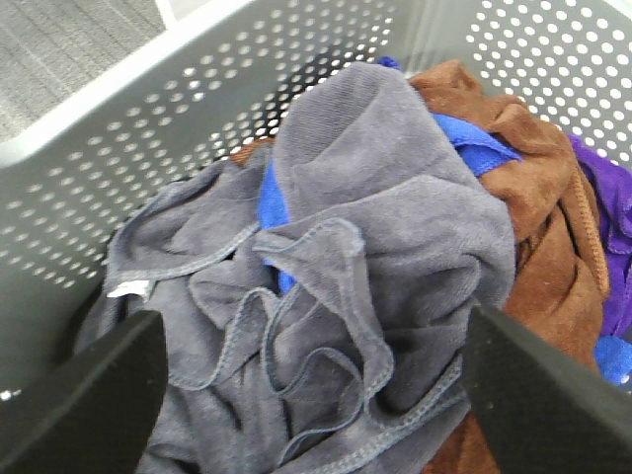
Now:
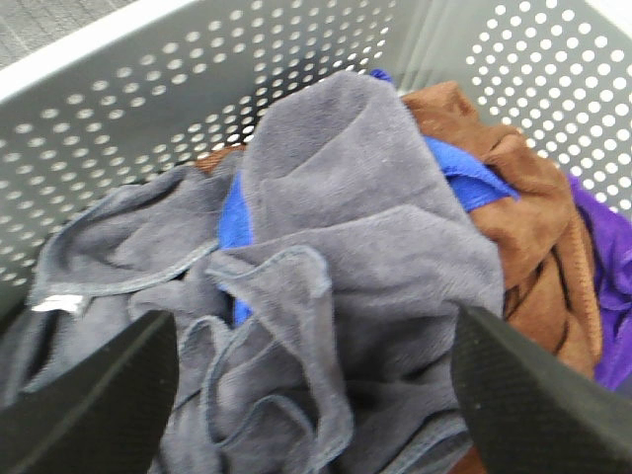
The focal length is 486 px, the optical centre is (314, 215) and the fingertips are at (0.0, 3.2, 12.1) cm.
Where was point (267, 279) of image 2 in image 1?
[307, 250]
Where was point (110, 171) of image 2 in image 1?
[161, 171]
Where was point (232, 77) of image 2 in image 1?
[258, 78]
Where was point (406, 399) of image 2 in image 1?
[437, 338]
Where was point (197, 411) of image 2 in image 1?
[259, 367]
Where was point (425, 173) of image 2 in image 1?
[436, 145]
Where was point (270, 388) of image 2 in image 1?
[318, 342]
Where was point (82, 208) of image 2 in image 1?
[140, 206]
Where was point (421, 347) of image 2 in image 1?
[446, 295]
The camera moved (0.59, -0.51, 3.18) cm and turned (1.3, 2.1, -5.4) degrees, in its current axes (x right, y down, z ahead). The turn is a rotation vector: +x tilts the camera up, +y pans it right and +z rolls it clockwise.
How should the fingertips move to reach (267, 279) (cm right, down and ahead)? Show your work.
Same point in image 1: (307, 250)
Lens distortion: small
Without the rotation = (307, 250) rotated by (-1.3, -2.1, 5.4) degrees = (285, 259)
Parallax in y = 259 − 279 = -20 px
Pixels from centre = 259 − 215 = 44 px
Depth = (focal length × move down − pixels from centre × move ahead) ÷ parallax = (486 × (-0.51) − 44 × 3.18) ÷ (-20) = (-247.86 − 139.92) ÷ (-20) = -387.78 ÷ (-20) = 19.4 cm
Right of the camera = (x − centre x) × depth ÷ focal length = (267 − 314) × 19.4 ÷ 486 = -1.9 cm
Down from the camera = (y − centre y) × depth ÷ focal length = (279 − 215) × 19.4 ÷ 486 = 2.6 cm
From the fingertips = (right, down, depth) − fingertips = (-1.9, 2.6, 19.4) − (0.0, 3.2, 12.1) = (-1.9, -0.6, 7.3) cm
Between the fingers? no
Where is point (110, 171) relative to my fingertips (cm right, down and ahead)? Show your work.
Same point in image 1: (161, 171)
Lens distortion: small
Without the rotation = (161, 171) rotated by (-1.3, -2.1, 5.4) degrees = (146, 166)
Parallax in x = 146 − 110 = 36 px
Pixels from centre = 146 − 314 = -168 px
Depth = (focal length × move right − pixels from centre × move ahead) ÷ parallax = (486 × 0.59 − (-168) × 3.18) ÷ 36 = (286.74 − (-534.24)) ÷ 36 = 820.98 ÷ 36 = 22.8 cm
Right of the camera = (x − centre x) × depth ÷ focal length = (110 − 314) × 22.8 ÷ 486 = -9.6 cm
Down from the camera = (y − centre y) × depth ÷ focal length = (171 − 215) × 22.8 ÷ 486 = -2.1 cm
From the fingertips = (right, down, depth) − fingertips = (-9.6, -2.1, 22.8) − (0.0, 3.2, 12.1) = (-9.6, -5.3, 10.7) cm
Between the fingers? no
